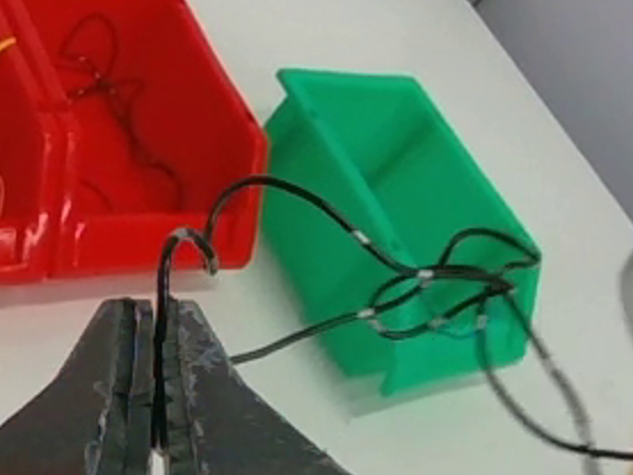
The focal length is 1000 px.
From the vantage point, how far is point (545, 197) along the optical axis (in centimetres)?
81.2

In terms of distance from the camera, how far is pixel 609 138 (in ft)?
3.104

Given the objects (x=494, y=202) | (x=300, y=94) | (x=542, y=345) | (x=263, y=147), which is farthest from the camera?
(x=542, y=345)

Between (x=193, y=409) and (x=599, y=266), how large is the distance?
0.729 m

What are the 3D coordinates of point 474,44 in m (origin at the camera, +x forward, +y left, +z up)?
(0.928, -0.140, 0.176)

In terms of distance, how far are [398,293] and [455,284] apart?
8.5 cm

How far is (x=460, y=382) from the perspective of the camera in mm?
602

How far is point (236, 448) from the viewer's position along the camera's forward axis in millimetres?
87

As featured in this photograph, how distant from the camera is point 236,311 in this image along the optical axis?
1.743 ft

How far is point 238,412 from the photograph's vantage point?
98 millimetres

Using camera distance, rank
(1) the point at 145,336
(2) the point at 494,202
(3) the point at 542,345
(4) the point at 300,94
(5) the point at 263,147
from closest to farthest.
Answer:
(1) the point at 145,336 < (5) the point at 263,147 < (4) the point at 300,94 < (2) the point at 494,202 < (3) the point at 542,345

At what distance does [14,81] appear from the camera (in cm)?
42.5

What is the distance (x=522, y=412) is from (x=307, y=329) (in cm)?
15.2

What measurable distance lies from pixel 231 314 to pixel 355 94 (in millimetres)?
158

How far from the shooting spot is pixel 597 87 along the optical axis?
3.124 feet

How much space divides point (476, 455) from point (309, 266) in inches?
5.46

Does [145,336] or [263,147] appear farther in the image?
[263,147]

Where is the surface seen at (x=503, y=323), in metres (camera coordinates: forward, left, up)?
(0.581, -0.102, -0.048)

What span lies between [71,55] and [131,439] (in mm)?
489

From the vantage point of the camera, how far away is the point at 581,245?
0.794 m

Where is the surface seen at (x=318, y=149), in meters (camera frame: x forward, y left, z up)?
(0.539, 0.001, 0.047)

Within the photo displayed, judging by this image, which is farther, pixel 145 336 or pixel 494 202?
pixel 494 202
